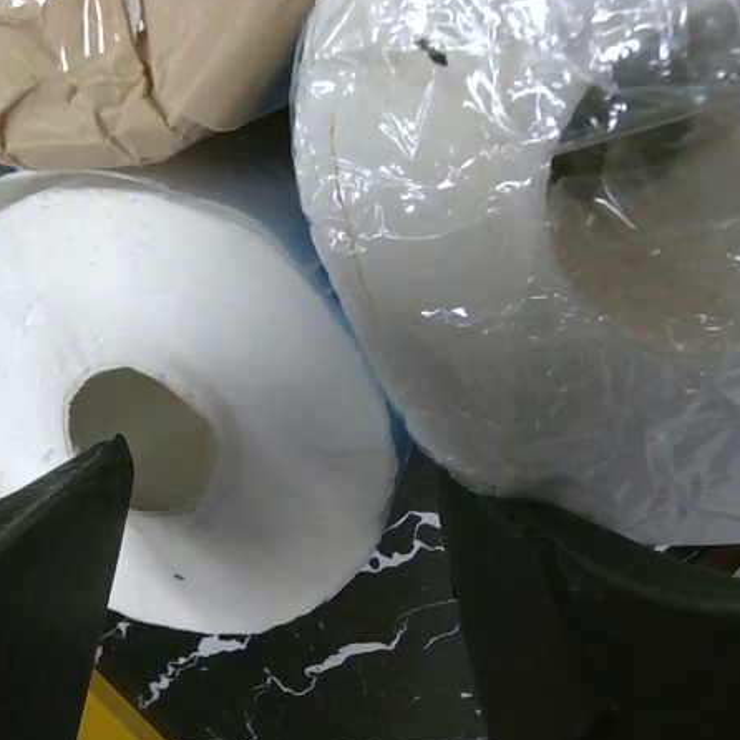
which way should the gripper go, right or left, to give the plastic-wrapped white roll seen at x=568, y=262 more room? Return JSON. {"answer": "left"}
Tell me if the tan roll seen at x=55, y=65 is on the right or left side of the gripper as shown in the photo. Return JSON. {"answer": "left"}
To be placed on the plastic-wrapped white roll seen at x=568, y=262, does the tan roll seen at x=55, y=65 have to go down or up in the frame? Return JSON. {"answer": "down"}
